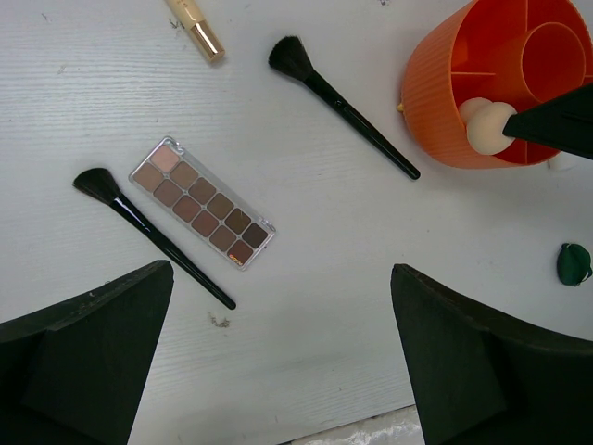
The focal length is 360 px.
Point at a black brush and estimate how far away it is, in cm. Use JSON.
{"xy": [289, 59], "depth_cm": 32.3}
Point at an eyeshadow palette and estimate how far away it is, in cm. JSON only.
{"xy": [170, 175], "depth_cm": 31.6}
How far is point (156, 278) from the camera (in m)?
0.133
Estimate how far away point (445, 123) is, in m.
0.296
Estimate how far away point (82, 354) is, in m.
0.088
